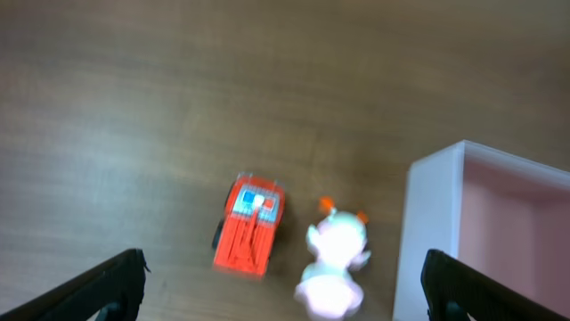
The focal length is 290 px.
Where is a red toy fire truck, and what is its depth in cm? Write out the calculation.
Position in the image: (242, 243)
Endpoints: (224, 218), (274, 233)
Apparent size = √((274 - 224)² + (233 - 218)²) = 52 px
Physical size ≈ 4.8 cm
Depth = focal length · physical size / apparent size = 290 · 4.8 / 52 = 26.8 cm
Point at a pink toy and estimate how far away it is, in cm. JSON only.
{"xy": [331, 295], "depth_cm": 27.2}
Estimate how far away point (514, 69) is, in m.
0.482
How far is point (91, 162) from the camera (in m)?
0.321
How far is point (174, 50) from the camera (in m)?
0.384
